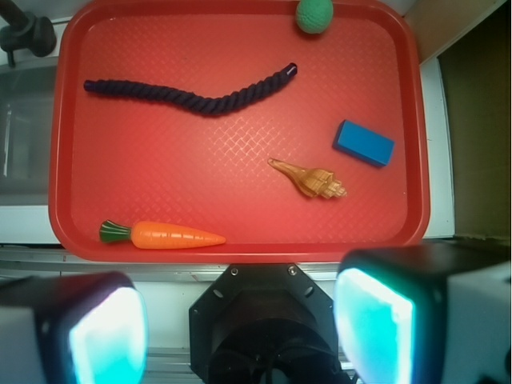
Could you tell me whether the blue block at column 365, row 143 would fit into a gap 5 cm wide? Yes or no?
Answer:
yes
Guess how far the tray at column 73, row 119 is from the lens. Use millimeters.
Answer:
284 mm
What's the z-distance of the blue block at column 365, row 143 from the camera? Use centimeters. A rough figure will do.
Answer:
28 cm
